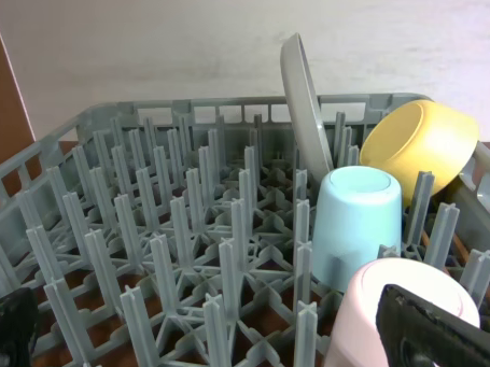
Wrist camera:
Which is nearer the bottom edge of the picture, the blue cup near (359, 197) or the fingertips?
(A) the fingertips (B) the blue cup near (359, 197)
A
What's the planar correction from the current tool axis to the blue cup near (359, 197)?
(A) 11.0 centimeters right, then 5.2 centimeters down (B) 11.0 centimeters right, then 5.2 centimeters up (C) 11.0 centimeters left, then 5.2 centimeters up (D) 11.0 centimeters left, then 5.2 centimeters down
A
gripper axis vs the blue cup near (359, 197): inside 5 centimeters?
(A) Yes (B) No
B
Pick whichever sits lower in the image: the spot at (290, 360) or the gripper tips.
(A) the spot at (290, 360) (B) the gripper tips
A
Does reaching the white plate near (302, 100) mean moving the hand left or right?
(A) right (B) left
A
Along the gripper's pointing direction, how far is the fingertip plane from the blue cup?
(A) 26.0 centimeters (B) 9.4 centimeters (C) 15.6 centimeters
C
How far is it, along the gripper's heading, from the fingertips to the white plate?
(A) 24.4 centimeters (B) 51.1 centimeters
A
